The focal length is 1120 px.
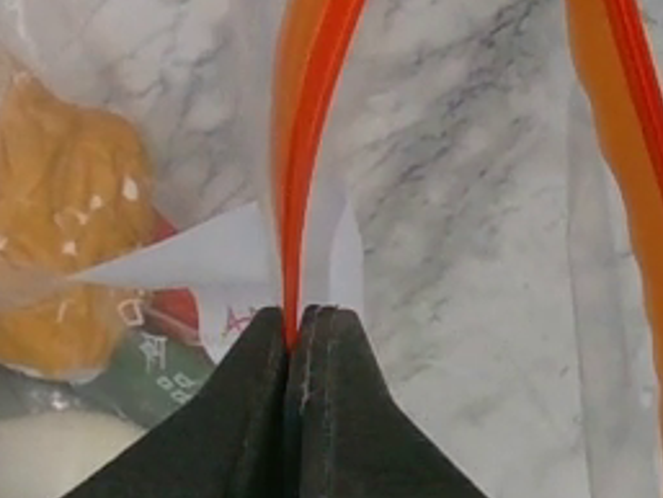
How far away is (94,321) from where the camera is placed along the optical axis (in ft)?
0.93

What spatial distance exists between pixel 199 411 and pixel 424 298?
0.24m

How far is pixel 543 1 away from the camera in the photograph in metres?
0.37

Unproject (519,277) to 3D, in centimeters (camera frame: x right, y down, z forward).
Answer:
(5.9, 0.9, 34.8)

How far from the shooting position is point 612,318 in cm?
35.1

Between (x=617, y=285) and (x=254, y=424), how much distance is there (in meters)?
0.27

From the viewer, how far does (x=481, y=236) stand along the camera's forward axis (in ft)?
1.15

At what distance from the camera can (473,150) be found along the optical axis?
0.36 meters

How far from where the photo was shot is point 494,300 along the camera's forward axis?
345 millimetres

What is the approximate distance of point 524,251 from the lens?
350 millimetres

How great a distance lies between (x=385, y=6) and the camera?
0.36 m

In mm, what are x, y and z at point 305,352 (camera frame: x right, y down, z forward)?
(-3, 11, 124)

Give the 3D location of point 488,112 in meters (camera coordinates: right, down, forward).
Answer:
(0.051, -0.044, 0.360)

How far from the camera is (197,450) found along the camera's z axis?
0.313 ft

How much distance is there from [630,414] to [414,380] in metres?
0.07
